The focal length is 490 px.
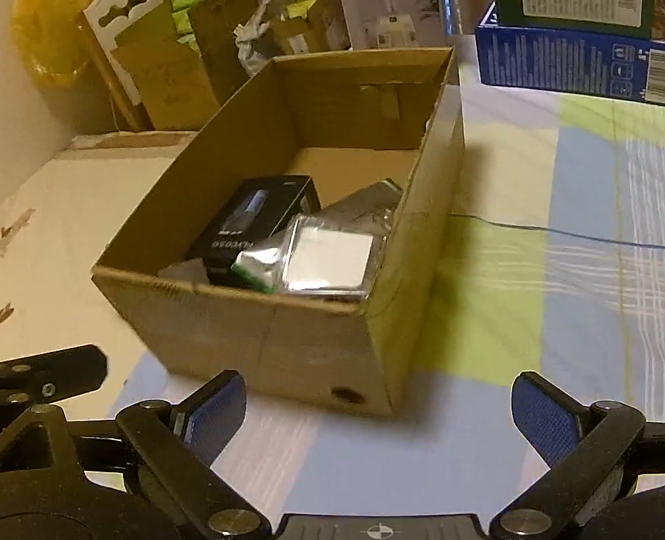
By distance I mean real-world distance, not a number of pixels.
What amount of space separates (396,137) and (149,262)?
1.016 ft

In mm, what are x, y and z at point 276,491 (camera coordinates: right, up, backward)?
(-42, -156, -323)

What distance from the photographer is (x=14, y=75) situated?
1.310 metres

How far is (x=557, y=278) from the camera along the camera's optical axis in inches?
15.38

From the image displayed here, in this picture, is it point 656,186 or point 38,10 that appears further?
point 38,10

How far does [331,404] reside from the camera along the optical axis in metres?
0.348

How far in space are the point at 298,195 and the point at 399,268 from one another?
0.185 meters

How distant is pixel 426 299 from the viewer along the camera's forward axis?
1.308ft

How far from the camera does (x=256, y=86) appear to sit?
505 millimetres

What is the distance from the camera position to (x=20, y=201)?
1389 mm

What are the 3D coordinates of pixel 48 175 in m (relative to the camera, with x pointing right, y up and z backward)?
(-0.961, 0.309, -1.452)

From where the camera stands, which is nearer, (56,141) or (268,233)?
(268,233)

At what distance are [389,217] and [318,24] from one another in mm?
954

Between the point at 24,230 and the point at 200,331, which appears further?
the point at 24,230

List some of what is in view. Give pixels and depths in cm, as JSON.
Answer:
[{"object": "stacked blue box", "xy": [580, 57], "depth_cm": 53.0}]

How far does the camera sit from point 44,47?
126.3 cm

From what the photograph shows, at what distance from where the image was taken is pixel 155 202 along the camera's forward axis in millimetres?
391

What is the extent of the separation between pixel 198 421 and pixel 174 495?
0.035 m
